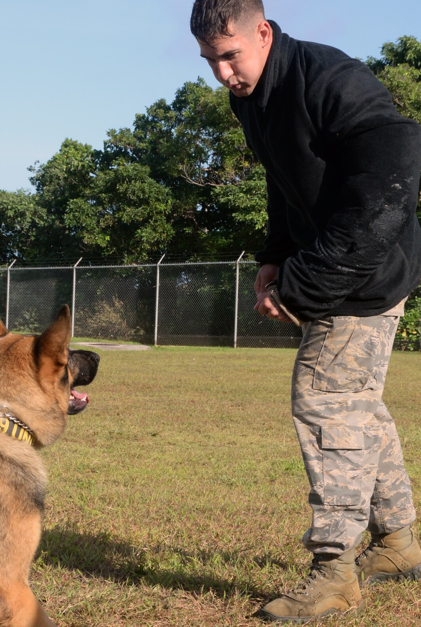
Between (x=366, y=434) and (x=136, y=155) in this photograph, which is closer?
(x=366, y=434)

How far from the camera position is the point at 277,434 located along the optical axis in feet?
22.9

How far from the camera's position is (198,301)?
21.7 metres

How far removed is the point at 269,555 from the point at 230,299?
1766cm

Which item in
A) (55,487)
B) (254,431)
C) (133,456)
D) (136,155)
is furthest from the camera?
(136,155)

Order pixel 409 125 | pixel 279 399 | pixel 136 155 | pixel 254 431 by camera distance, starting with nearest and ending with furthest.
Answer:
1. pixel 409 125
2. pixel 254 431
3. pixel 279 399
4. pixel 136 155

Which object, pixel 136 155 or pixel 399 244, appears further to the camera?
pixel 136 155

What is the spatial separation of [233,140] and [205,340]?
830 cm

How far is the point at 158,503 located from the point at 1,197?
32.7 metres

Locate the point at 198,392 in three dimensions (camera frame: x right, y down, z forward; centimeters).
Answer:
(-18, 122, 1010)

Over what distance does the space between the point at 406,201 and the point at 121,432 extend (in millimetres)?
4909

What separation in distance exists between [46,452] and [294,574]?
3.07 metres

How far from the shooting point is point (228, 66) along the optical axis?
2.81 meters

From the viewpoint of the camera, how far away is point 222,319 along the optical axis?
844 inches

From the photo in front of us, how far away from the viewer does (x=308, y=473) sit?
289 centimetres

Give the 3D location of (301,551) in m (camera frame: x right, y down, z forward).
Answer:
(0.51, 1.33, 3.65)

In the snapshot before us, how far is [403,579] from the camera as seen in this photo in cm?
322

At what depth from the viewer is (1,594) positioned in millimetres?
2272

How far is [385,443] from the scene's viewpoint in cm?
315

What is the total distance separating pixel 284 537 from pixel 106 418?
4.14m

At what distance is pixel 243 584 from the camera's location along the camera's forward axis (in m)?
3.20

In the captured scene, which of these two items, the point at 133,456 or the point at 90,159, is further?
the point at 90,159

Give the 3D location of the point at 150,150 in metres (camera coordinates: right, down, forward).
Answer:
(-2.74, -7.49, 30.07)
